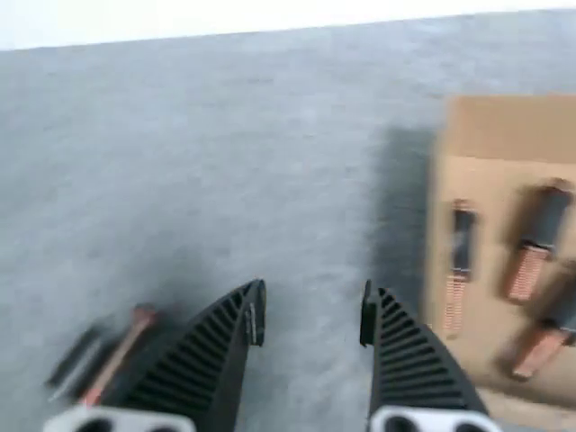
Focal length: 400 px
### Taking x to grow rightward, would the offset dx = x_centre - x_object for the cardboard box at 502,144 be positive or negative?
negative

### Does the right side of the frame lie nearer to the cardboard box at 502,144 than the left side does?
yes

